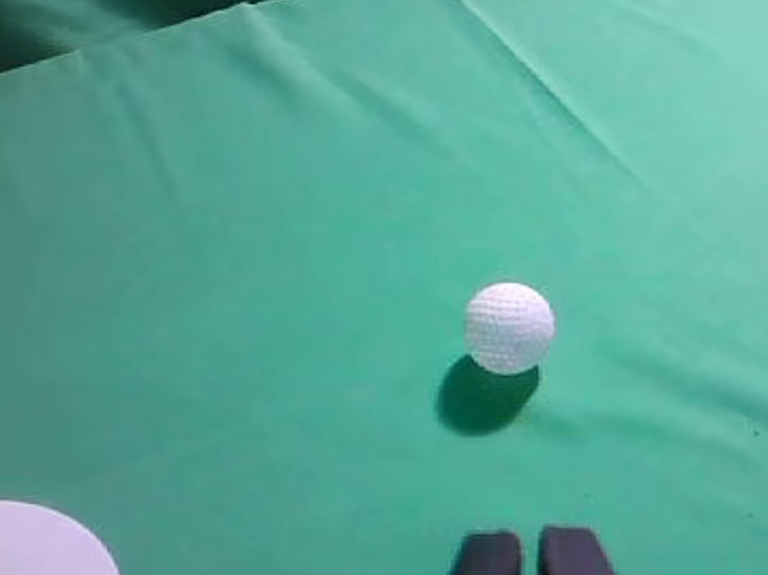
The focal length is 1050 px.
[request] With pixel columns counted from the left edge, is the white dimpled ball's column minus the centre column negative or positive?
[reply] positive
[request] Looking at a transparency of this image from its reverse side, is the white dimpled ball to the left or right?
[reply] left
